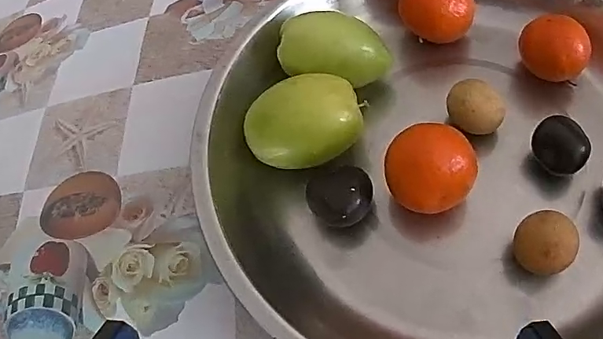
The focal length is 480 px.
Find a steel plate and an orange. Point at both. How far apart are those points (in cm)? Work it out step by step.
Steel plate: pixel (411, 310), depth ≈ 18.2 cm
Orange: pixel (428, 160), depth ≈ 17.5 cm
Gap across the image ≈ 5.8 cm
Depth gap = 18.2 − 17.5 = 0.7 cm
Total distance = √(gap across the image² + depth gap²) = √(5.8² + 0.7²) = 5.8 cm
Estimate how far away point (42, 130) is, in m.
0.259
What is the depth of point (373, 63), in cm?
21.6
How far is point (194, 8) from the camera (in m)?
0.286
